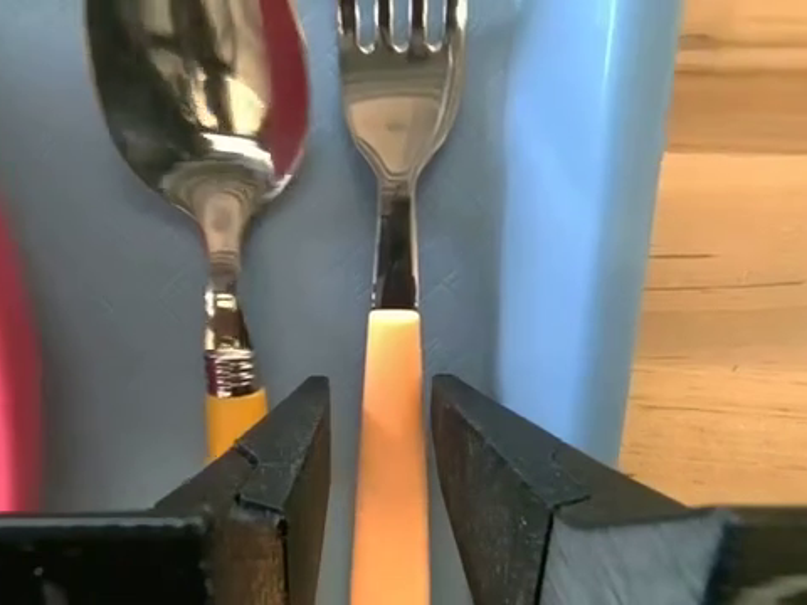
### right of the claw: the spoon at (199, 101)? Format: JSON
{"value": false}

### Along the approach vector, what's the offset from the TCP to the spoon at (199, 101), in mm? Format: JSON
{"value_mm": 12}

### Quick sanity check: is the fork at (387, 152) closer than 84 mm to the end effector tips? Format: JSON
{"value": true}

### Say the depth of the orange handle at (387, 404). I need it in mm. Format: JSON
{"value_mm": 108}

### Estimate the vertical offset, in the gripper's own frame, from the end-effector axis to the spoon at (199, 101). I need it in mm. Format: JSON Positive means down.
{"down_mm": -55}

